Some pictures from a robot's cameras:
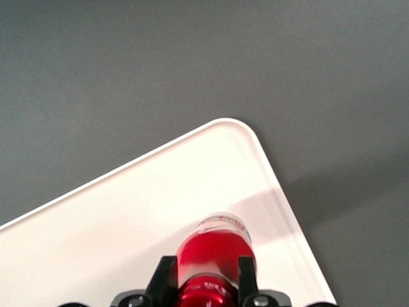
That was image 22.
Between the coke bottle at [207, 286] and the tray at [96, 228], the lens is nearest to the coke bottle.
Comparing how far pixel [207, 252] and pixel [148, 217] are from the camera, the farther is pixel [148, 217].
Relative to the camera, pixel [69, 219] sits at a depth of 36.0 centimetres.
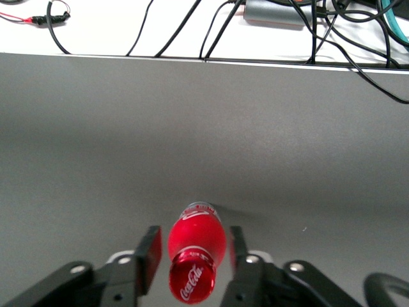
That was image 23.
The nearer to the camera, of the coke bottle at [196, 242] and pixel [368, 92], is the coke bottle at [196, 242].
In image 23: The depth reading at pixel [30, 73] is 33.3 centimetres.
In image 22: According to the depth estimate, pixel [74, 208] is 35.9 centimetres from the camera.
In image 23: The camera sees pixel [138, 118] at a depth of 33.1 centimetres.
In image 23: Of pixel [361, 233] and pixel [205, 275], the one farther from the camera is pixel [361, 233].
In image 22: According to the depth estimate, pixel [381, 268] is 35.1 centimetres from the camera.
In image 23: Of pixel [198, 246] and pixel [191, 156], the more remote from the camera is pixel [191, 156].
